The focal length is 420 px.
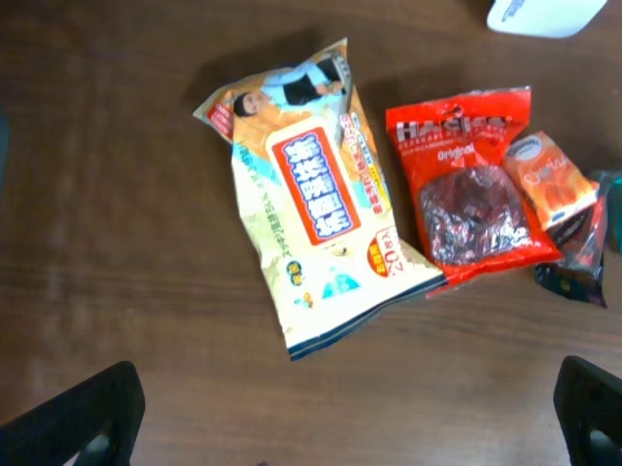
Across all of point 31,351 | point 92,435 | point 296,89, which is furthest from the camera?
point 31,351

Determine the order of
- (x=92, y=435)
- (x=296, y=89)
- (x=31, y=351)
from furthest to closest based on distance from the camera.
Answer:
(x=31, y=351)
(x=296, y=89)
(x=92, y=435)

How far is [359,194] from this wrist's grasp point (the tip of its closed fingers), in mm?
241

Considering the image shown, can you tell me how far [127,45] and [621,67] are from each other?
44.7cm

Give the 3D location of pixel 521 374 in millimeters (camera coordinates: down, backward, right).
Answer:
(123, -347, 182)

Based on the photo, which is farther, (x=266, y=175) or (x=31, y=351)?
(x=31, y=351)

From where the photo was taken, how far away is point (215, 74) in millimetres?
368

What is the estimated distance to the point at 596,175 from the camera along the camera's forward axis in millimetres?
328

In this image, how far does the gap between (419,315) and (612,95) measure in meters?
0.276

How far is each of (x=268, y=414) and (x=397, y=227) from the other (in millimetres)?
188

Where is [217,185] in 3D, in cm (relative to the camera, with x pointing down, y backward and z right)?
(-3.9, -36.1, -7.7)

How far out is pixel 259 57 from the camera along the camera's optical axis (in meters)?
0.369

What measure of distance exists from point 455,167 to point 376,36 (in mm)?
143

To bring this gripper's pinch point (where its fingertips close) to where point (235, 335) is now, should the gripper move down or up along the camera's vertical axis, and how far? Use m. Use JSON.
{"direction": "down", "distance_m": 0.050}

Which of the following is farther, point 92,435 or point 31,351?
point 31,351

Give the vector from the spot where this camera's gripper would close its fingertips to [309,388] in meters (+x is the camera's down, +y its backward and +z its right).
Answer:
(0.095, -0.252, -0.009)

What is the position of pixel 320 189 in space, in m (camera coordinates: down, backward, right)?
(-0.033, -0.327, 0.008)

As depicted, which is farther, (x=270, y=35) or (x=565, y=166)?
(x=270, y=35)

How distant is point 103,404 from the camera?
8.4 centimetres

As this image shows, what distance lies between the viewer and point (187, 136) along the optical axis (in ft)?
1.194

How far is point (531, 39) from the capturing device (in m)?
0.370

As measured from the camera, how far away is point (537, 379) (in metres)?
0.347

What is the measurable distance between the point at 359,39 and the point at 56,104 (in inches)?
10.26

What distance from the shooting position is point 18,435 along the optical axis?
0.219 ft

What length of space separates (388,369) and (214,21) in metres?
0.333

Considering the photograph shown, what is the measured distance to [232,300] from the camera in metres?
0.353

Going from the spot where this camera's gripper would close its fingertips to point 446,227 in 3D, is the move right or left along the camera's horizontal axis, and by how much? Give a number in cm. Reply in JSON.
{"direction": "right", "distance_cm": 9.9}
